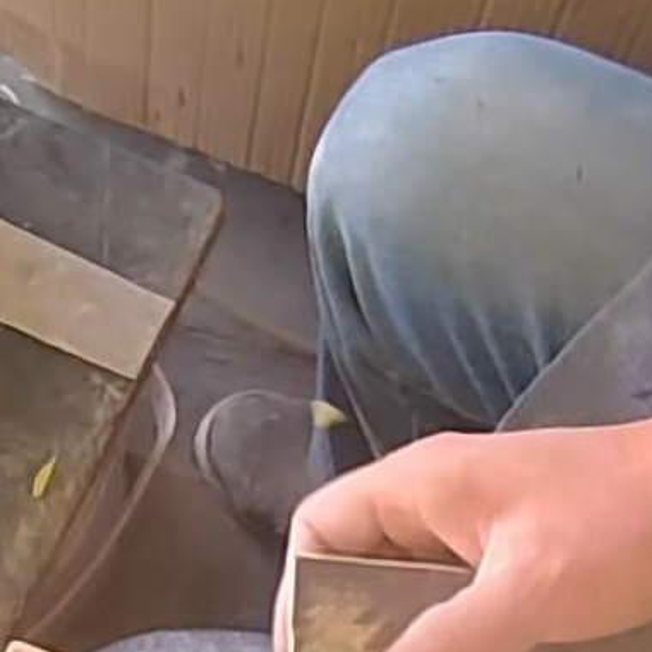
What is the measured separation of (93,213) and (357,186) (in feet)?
0.368

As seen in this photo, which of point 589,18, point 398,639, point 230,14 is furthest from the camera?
point 230,14

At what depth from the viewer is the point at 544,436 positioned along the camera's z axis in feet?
1.091

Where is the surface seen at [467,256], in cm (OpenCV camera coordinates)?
(5.0, -2.5, 43.6)

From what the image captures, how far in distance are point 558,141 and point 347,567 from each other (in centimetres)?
18.2

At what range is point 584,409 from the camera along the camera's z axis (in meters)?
0.438

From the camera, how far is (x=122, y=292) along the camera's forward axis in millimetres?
470

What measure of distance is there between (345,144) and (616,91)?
3.94 inches

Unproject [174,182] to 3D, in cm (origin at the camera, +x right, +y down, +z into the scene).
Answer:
(-6.3, -6.0, 49.4)

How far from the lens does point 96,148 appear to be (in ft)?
1.639

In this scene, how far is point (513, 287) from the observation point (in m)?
0.435

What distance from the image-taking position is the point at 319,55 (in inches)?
26.32

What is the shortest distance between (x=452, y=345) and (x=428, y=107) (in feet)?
0.295

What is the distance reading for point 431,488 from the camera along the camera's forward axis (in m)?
0.333

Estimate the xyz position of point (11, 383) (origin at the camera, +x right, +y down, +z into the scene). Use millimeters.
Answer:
(-123, 22, 461)

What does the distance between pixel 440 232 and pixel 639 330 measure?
77 mm

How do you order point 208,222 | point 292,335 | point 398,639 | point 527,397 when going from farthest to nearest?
point 292,335
point 208,222
point 527,397
point 398,639

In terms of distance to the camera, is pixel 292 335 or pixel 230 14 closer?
pixel 230 14

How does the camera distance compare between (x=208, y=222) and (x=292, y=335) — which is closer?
(x=208, y=222)

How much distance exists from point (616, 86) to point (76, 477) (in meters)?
0.250

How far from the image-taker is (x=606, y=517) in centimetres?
30.9

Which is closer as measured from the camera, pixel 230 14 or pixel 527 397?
pixel 527 397

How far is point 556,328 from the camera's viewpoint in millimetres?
436
